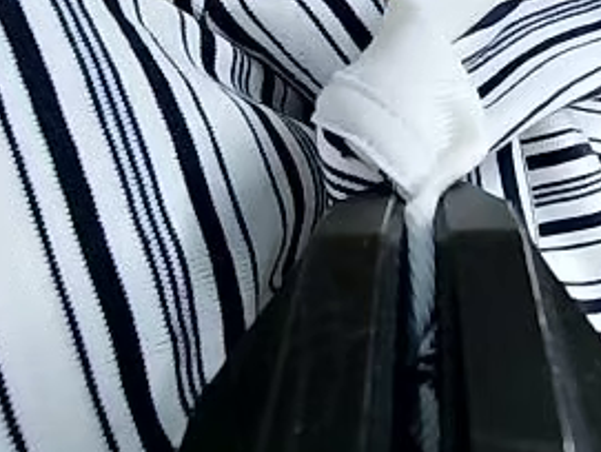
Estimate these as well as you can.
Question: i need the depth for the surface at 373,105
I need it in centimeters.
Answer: roughly 9.1 centimeters

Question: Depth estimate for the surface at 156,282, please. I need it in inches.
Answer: roughly 4.2 inches

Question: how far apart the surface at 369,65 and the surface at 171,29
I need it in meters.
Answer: roughly 0.054 meters

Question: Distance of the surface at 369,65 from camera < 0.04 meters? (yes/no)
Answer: no

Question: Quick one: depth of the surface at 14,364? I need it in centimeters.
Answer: roughly 9.8 centimeters

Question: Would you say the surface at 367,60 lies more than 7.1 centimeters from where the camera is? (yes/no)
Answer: yes

